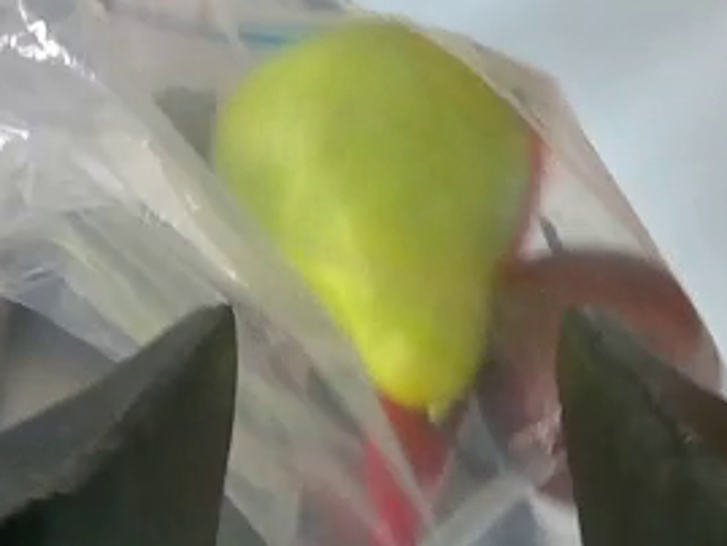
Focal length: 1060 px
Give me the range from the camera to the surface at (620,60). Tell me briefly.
Seen from the camera, the surface at (620,60) lies at a depth of 20.2 inches.
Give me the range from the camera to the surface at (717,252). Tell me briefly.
Seen from the camera, the surface at (717,252) lies at a depth of 17.5 inches.
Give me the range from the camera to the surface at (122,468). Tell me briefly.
Seen from the camera, the surface at (122,468) lies at a depth of 4.0 inches.
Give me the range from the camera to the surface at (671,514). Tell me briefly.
Seen from the camera, the surface at (671,514) lies at a depth of 4.0 inches.
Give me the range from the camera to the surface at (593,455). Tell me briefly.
Seen from the camera, the surface at (593,455) lies at a depth of 5.4 inches.
